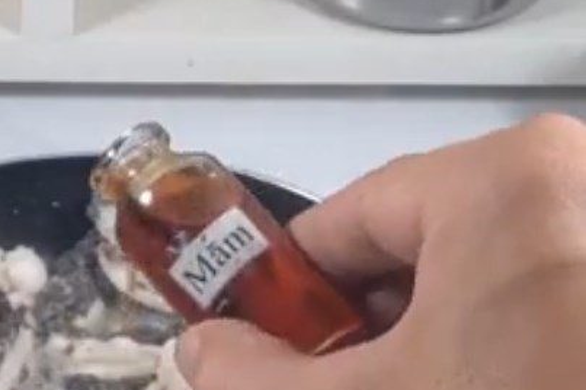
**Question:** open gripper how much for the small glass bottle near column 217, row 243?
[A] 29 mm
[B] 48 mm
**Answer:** A

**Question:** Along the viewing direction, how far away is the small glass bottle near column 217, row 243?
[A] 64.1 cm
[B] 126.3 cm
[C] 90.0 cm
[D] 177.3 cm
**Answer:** A

